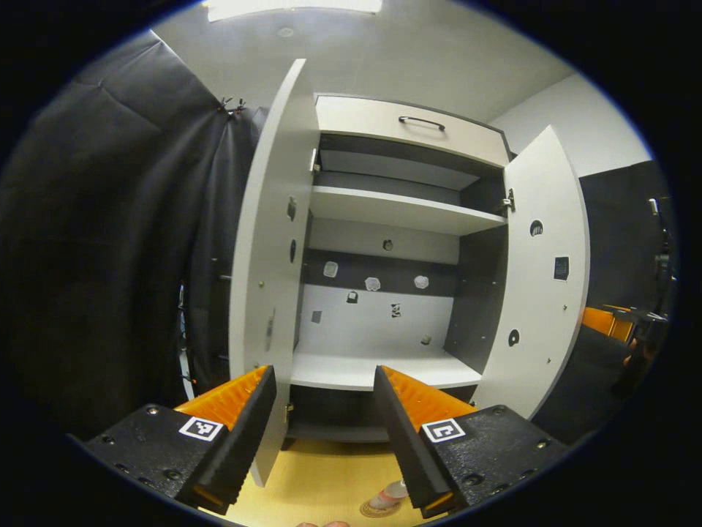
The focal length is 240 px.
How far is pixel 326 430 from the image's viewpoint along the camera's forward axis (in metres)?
0.451

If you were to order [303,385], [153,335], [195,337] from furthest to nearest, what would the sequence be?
[195,337] > [153,335] > [303,385]

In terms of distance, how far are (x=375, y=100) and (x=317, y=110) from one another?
0.144 meters

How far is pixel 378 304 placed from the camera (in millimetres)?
710

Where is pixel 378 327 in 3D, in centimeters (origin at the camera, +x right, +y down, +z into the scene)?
(8.9, 22.8, 70.8)

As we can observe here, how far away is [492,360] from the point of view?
41.9 cm

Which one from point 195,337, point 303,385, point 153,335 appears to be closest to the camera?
point 303,385

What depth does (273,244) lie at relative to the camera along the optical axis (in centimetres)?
23.6

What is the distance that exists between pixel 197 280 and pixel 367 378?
0.616 m

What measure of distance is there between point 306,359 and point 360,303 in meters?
0.256

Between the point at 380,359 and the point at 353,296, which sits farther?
the point at 353,296

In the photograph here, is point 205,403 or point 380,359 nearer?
point 205,403

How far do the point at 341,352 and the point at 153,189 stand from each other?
745mm

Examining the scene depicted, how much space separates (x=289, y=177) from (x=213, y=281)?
1.976 feet

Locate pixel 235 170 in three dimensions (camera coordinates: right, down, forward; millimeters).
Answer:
(-414, -392, 716)

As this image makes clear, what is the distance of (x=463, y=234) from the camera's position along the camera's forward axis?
0.687 meters

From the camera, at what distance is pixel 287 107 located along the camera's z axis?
190 mm

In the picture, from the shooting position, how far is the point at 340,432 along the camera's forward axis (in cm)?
44.3

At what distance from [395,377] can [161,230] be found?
67.2 cm

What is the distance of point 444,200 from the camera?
711 millimetres

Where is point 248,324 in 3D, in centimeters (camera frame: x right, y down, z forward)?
(-8.8, 6.0, 18.1)

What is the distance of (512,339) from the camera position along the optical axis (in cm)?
37.4
